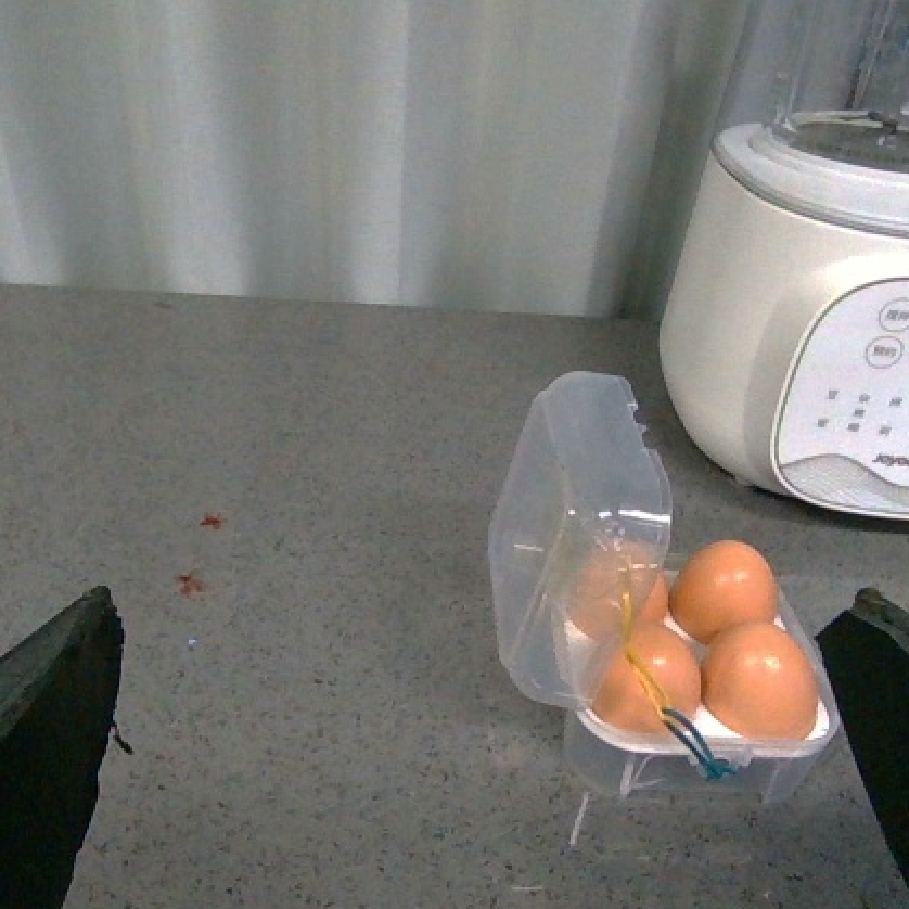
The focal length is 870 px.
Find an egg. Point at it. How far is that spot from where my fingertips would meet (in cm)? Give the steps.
Where the fingertips would meet: pixel (471, 620), depth ≈ 10.2 cm
Egg: pixel (756, 669), depth ≈ 30.9 cm
Forward = object depth - fingertip depth = 30.9 - 10.2 = 20.7 cm
Right of the fingertips ≈ 12.1 cm
Down from the fingertips ≈ 6.2 cm
Distance = sqrt(forward^2 + right^2 + down^2) = sqrt(20.7^2 + 12.1^2 + 6.2^2) = 24.8 cm
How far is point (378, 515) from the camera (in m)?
0.465
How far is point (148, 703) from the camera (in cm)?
35.2
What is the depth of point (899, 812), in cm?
8.8
